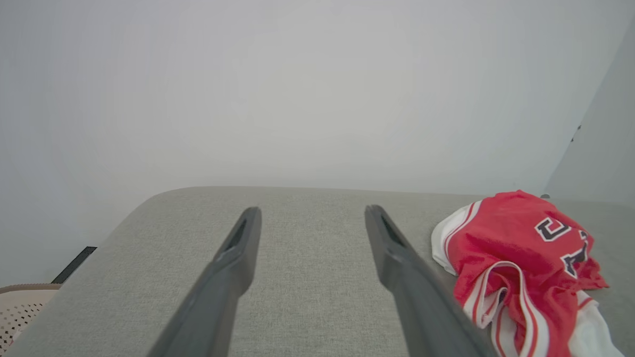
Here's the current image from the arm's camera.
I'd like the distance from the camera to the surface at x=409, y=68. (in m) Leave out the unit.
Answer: 0.556
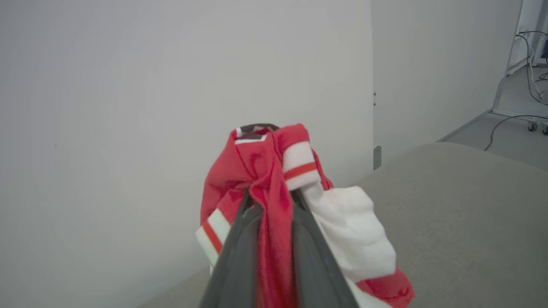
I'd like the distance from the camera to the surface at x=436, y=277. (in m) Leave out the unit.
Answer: 0.311
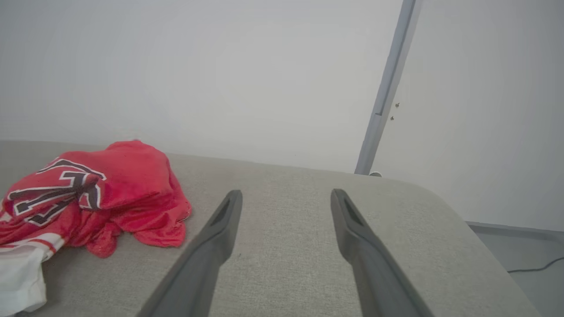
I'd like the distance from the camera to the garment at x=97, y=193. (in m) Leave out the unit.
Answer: 0.219
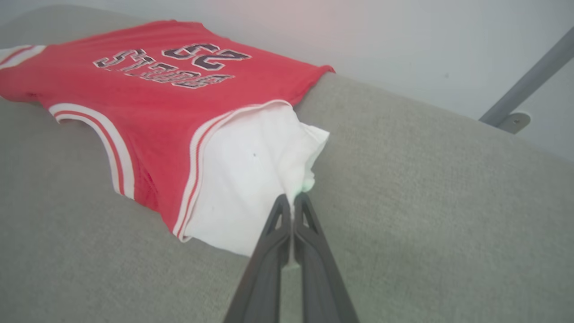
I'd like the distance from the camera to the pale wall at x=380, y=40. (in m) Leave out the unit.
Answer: 0.387
